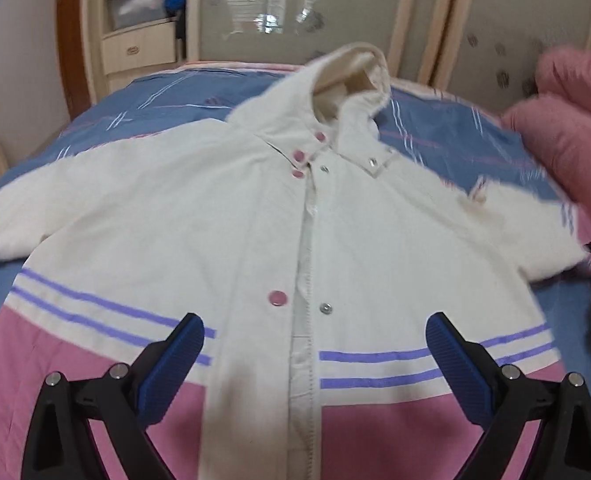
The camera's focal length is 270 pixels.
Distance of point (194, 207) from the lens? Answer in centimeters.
Roughly 26.6 centimeters.
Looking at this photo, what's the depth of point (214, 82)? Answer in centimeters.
Roughly 60.5 centimeters.
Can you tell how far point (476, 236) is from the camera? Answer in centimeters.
Roughly 25.2 centimeters.
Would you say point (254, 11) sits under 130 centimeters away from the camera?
Yes.
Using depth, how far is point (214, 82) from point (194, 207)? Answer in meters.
Roughly 0.519 meters.
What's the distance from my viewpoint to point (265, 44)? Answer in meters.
Roughly 0.832 meters.
